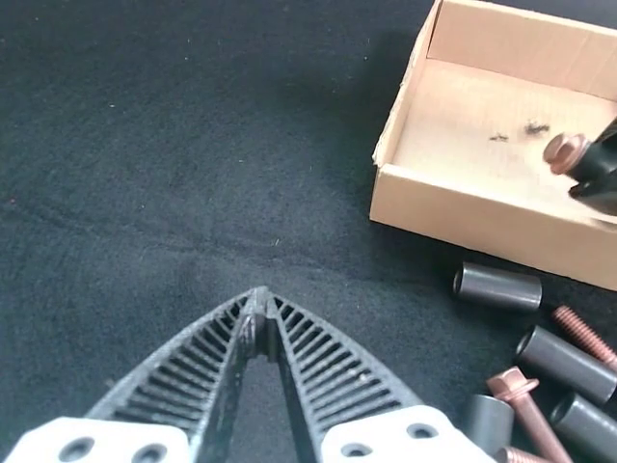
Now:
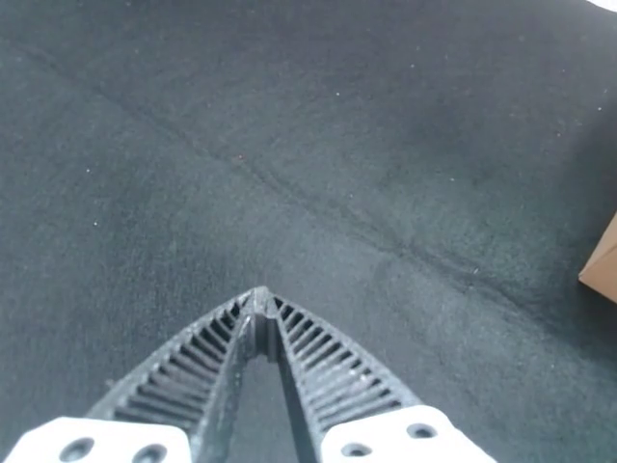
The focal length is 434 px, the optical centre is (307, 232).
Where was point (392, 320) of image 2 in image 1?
hidden
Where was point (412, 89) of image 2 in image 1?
[189, 82]
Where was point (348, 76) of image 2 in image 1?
[120, 85]
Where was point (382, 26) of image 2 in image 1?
[148, 26]
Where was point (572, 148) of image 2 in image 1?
[347, 100]
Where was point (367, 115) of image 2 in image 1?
[147, 120]
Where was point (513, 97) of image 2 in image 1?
[288, 67]
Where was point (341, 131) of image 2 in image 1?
[122, 143]
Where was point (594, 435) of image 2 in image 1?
[405, 356]
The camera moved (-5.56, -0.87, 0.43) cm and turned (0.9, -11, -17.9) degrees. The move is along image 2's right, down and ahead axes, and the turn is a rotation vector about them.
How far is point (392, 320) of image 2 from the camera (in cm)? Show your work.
In image 1: hidden, so can't triangulate
Depth by eye ≈ 19.1 cm
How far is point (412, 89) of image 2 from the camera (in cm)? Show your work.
In image 1: (189, 82)
Lens distortion: small
Without the rotation = (189, 82) rotated by (-0.9, 11, 17.9) degrees = (323, 77)
Shift in x = 323 − 412 = -89 px
Pixels from centre = 323 − 307 = 16 px
Depth = (focal length × move right − pixels from centre × move ahead) / shift = (434 × (-5.56) − 16 × 0.43) / (-89) = (-2413.04 − 6.88) / (-89) = -2419.92 / (-89) = 27.2 cm
